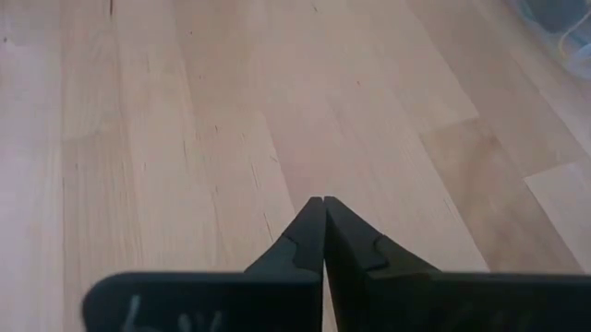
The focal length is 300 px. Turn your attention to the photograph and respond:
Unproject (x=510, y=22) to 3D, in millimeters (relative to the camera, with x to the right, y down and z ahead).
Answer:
(174, -117, 240)

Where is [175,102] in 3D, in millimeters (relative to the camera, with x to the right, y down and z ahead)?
(-88, -47, 221)

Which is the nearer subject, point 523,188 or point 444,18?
point 523,188

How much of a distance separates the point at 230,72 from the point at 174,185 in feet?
0.32

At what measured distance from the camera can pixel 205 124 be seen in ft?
0.70

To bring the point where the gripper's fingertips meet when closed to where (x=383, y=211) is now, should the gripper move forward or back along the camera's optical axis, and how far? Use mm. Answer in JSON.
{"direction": "forward", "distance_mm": 75}

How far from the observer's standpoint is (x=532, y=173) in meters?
0.19

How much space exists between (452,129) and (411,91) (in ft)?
0.13

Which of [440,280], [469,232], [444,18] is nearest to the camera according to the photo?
[440,280]

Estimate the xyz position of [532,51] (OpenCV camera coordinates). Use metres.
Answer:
(0.182, -0.089, 0.228)

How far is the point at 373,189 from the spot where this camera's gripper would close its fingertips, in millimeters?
90

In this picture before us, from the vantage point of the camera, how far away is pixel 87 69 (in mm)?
237

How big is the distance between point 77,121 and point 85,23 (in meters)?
0.10

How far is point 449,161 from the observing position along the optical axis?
0.20 m

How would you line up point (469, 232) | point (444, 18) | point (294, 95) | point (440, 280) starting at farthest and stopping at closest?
1. point (444, 18)
2. point (294, 95)
3. point (469, 232)
4. point (440, 280)

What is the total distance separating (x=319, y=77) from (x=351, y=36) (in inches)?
1.89

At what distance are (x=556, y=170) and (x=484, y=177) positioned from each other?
47 millimetres

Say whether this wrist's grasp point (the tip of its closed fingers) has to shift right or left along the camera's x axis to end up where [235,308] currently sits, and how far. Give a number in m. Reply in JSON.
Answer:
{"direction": "left", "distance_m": 0.017}

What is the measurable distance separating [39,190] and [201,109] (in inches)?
4.70

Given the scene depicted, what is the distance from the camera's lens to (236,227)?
184mm

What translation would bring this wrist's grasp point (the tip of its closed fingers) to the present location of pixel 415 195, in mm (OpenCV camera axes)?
(64, -1, 78)

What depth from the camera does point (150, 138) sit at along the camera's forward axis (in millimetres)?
211

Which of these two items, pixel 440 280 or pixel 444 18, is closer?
pixel 440 280

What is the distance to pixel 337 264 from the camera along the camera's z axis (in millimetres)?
82

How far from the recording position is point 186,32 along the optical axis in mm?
249

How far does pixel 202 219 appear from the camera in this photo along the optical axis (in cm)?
18.7

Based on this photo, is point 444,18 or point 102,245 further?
point 444,18
